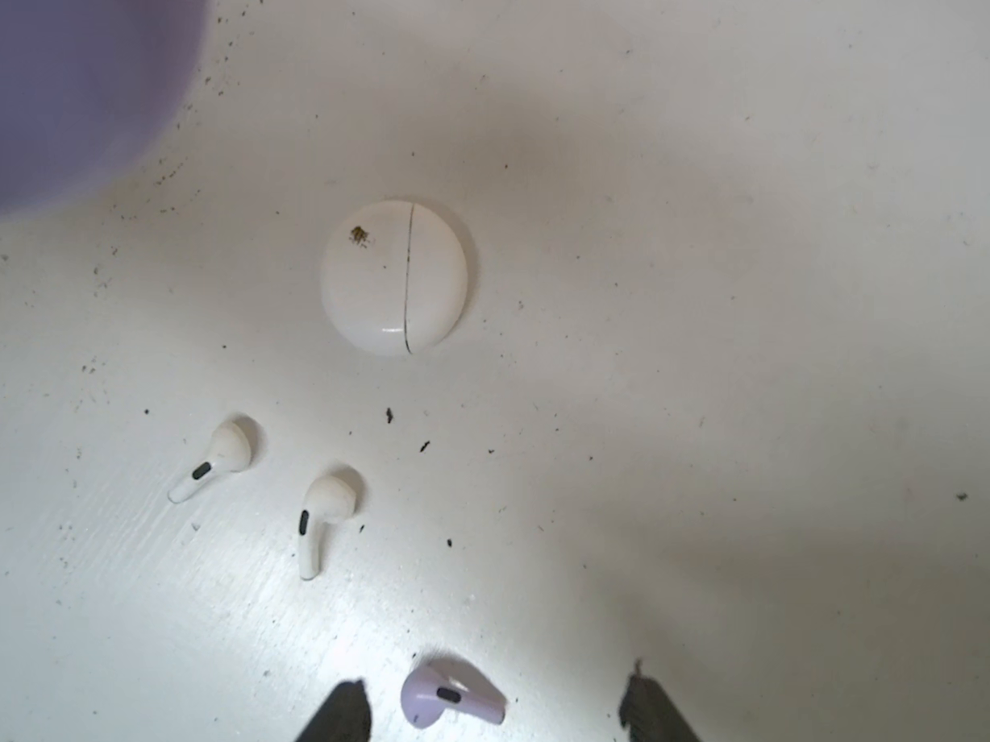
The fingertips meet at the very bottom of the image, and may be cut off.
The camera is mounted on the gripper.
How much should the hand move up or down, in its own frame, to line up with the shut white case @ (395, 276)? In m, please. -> 0.043 m up
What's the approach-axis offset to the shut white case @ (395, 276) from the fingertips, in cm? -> approximately 11.1 cm
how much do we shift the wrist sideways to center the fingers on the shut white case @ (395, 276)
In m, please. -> 0.030 m to the left
